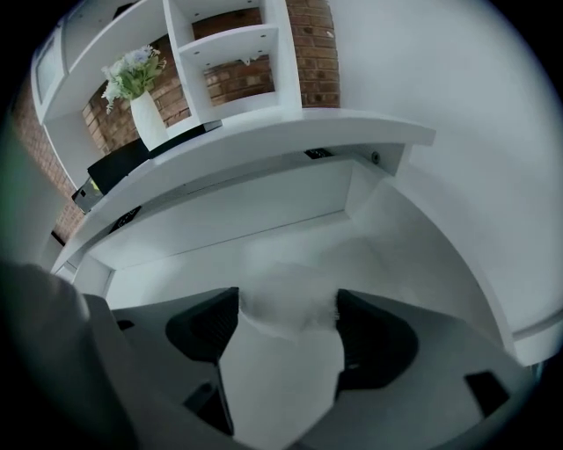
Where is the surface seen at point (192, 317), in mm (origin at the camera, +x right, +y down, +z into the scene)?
(-39, 40, 43)

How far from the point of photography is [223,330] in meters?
0.062

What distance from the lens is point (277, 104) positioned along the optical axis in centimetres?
40.8

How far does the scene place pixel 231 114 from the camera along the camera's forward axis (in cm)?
40.9

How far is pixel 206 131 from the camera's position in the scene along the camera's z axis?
0.517 ft

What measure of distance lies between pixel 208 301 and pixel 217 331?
0.019 metres

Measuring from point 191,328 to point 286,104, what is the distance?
511 mm

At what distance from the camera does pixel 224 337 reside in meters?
0.062

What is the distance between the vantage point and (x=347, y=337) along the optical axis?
0.205 feet

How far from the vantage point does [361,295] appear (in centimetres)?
6.5

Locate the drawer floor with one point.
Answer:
(387,264)

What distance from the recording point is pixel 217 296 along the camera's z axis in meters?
0.067

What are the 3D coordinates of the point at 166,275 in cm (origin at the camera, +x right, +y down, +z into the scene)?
(-16.6, 7.2, 14.6)
